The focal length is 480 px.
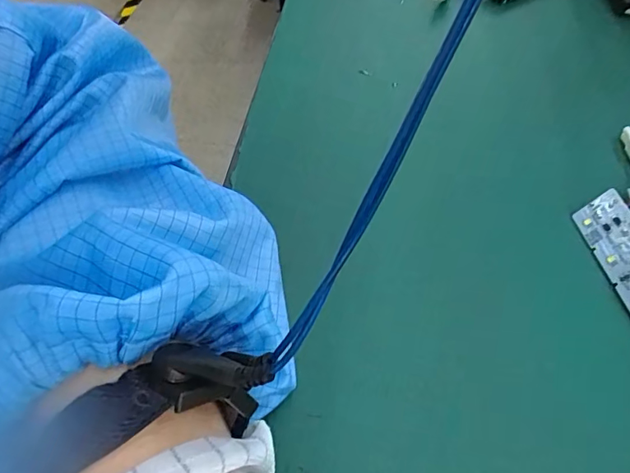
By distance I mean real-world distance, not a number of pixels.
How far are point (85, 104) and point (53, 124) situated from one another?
18 mm

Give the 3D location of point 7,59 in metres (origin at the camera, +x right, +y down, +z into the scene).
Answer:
(-0.121, -0.070, 0.194)

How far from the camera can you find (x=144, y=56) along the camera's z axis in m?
0.291

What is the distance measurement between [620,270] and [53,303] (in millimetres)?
234

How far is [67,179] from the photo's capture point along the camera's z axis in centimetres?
19.6

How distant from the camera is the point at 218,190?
0.209 meters

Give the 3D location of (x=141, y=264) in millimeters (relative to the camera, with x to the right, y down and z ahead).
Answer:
(-51, 8, 145)

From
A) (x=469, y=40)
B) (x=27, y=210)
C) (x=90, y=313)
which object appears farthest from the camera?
(x=469, y=40)

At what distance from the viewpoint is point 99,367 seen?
0.146 m

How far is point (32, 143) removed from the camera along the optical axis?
8.77 inches

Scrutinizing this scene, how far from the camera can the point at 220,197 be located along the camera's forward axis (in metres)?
0.207

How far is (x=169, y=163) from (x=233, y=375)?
117 mm

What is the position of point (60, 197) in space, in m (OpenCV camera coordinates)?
(-0.101, -0.016, 0.196)

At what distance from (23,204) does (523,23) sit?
0.392 metres

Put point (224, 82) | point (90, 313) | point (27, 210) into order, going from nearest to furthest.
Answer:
point (90, 313) → point (27, 210) → point (224, 82)

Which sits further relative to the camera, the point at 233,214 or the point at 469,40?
the point at 469,40

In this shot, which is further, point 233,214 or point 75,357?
point 233,214

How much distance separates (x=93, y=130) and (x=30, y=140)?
41 millimetres

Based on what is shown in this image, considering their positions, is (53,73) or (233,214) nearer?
(233,214)

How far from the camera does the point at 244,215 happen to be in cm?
20.6

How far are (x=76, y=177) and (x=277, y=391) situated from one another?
0.117 meters

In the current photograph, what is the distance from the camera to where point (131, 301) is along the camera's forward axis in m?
0.129

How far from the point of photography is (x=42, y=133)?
0.734 feet
